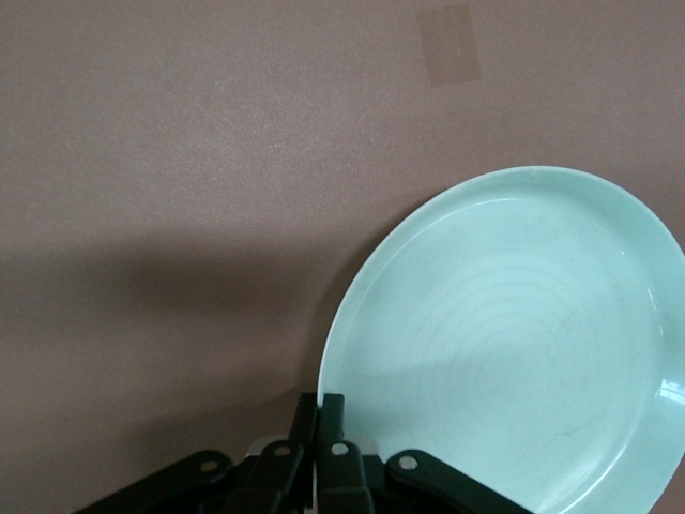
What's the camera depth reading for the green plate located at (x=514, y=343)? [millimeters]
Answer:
about 176mm
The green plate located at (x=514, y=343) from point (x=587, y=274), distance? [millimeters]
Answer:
about 43mm
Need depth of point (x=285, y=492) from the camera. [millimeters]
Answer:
about 96mm
